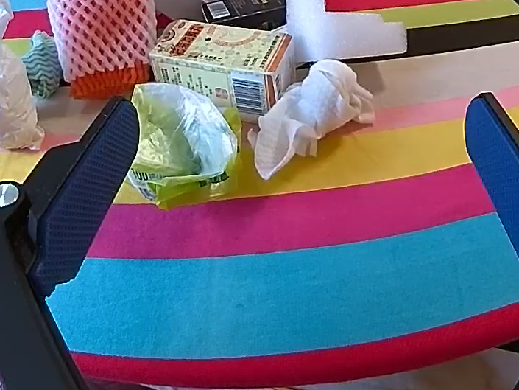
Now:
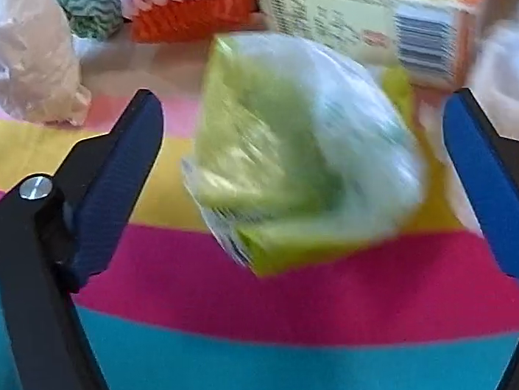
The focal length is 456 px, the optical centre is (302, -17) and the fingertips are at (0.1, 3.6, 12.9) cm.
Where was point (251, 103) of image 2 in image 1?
[153, 120]
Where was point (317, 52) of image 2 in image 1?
[188, 93]
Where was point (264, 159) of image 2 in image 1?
[161, 147]
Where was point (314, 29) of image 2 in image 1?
[186, 87]
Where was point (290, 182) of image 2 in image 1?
[174, 160]
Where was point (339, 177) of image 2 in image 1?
[199, 159]
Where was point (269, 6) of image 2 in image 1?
[159, 74]
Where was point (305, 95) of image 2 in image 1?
[182, 116]
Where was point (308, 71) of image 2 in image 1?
[178, 103]
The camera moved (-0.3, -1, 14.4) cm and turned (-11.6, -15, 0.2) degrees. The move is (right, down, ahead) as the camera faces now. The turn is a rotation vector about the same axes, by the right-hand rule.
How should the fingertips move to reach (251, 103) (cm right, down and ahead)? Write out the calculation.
In image 1: (153, 120)
Lens distortion: too large to triangulate
Estimated depth ~ 14.2 cm
Right of the camera ~ -1.7 cm
Down from the camera ~ 3.9 cm
Offset = (right, down, depth) - fingertips = (-1.7, 3.9, 14.2) - (0.1, 3.6, 12.9) = (-1.8, 0.3, 1.3) cm
Would the fingertips close on that exact spot? maybe
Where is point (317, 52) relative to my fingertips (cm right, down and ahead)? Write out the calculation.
In image 1: (188, 93)
Lens distortion: too large to triangulate
Estimated depth ~ 13.9 cm
Right of the camera = (x - centre x) * depth / focal length = (317 - 302) * 13.9 / 456 = 0.5 cm
Down from the camera = (y - centre y) * depth / focal length = (52 - (-17)) * 13.9 / 456 = 2.1 cm
Offset = (right, down, depth) - fingertips = (0.5, 2.1, 13.9) - (0.1, 3.6, 12.9) = (0.4, -1.5, 1.0) cm
Would the fingertips close on that exact spot? maybe
